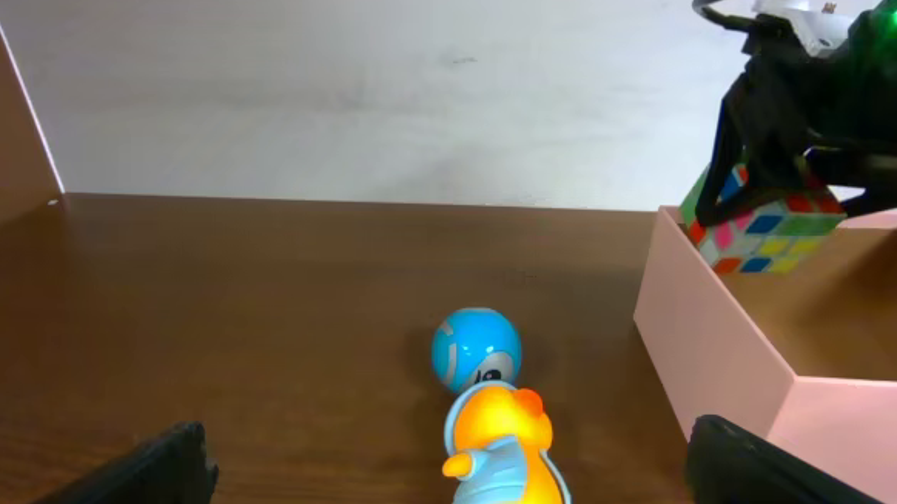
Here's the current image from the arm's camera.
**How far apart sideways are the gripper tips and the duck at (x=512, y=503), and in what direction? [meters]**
right by 0.03

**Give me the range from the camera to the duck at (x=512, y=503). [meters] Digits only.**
0.22

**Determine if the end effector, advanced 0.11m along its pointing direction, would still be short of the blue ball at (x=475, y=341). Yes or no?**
Yes.

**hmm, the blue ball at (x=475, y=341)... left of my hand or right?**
right

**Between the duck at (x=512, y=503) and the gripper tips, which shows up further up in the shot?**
The gripper tips.

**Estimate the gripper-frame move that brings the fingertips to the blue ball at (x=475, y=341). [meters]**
right by 0.01; down by 0.11; forward by 0.19

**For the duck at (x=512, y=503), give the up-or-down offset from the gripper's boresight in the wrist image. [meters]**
down by 0.12

